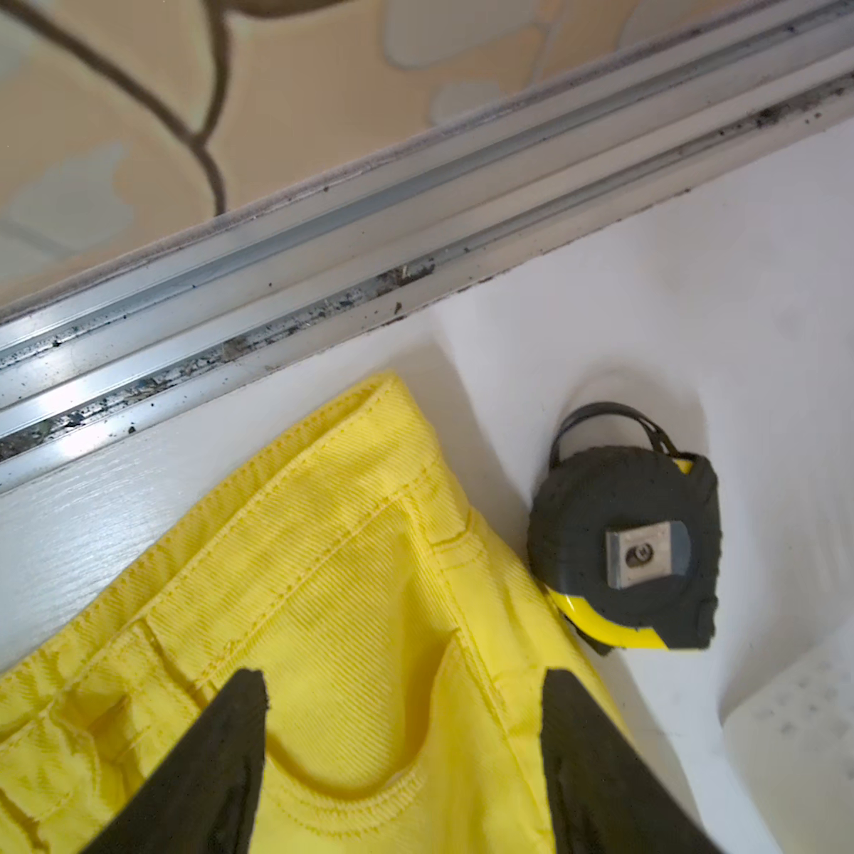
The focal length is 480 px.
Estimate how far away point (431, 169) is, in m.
0.22
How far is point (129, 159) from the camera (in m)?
0.16
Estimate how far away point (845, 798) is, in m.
0.15
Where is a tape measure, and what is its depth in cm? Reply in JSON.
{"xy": [627, 505], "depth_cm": 16.9}
